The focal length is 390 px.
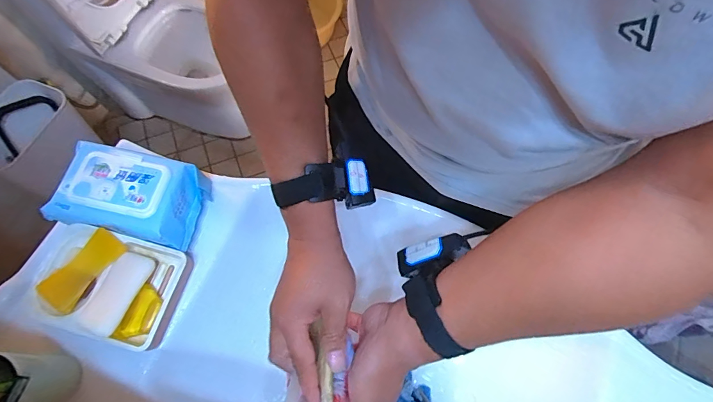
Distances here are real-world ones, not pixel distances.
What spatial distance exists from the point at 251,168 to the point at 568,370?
1267mm

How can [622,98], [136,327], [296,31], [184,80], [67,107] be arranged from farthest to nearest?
[184,80] > [67,107] > [136,327] > [296,31] > [622,98]

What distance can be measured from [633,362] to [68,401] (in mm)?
698

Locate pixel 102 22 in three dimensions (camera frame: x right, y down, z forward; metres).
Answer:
(-0.751, -0.525, 1.141)

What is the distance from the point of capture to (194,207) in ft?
1.76

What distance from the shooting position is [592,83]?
0.749 ft

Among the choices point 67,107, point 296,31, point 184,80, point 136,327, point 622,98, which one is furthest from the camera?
point 184,80

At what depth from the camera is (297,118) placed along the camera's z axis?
35.3 centimetres

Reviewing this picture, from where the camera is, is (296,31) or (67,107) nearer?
(296,31)

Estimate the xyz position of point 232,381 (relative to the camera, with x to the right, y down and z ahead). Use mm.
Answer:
(-180, 259, 561)

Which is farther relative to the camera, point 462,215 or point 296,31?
point 462,215

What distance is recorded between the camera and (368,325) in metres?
0.40

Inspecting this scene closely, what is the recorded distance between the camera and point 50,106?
3.386ft

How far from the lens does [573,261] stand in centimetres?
25.8

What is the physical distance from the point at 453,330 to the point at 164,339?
38.5 centimetres

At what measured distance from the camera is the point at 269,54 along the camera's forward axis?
1.068 feet

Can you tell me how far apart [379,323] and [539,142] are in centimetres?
21.8

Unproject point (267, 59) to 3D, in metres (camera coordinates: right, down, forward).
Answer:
(-0.074, -0.118, 0.325)

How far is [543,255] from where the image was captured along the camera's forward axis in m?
0.28

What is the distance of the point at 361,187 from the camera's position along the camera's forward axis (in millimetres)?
402

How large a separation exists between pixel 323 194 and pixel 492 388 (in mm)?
407

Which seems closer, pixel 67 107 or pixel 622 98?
pixel 622 98

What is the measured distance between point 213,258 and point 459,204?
35.9 centimetres
